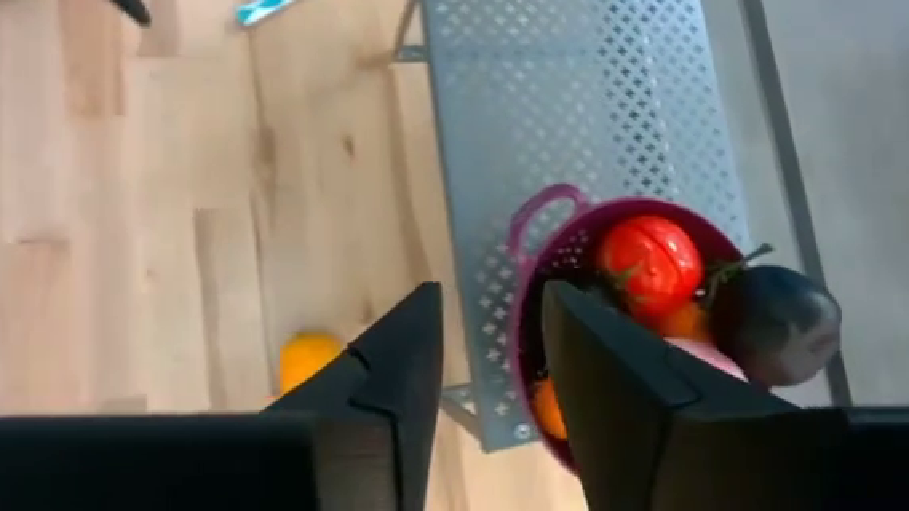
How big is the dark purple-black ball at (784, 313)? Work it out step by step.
Physical size ~ 5.1 cm
Endpoints: (736, 363), (815, 283)
Apparent size = sqrt((815 - 736)**2 + (363 - 283)**2) = 112 px
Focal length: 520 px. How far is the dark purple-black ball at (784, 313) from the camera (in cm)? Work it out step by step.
Distance from the camera = focal length * physical size / apparent size = 520 * 5.1 / 112 = 23.7 cm
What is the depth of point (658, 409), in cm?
6.0
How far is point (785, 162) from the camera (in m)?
1.635
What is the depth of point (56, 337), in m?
0.375
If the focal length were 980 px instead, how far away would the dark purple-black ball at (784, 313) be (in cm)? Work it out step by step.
Distance from the camera = focal length * physical size / apparent size = 980 * 5.1 / 112 = 44.6 cm
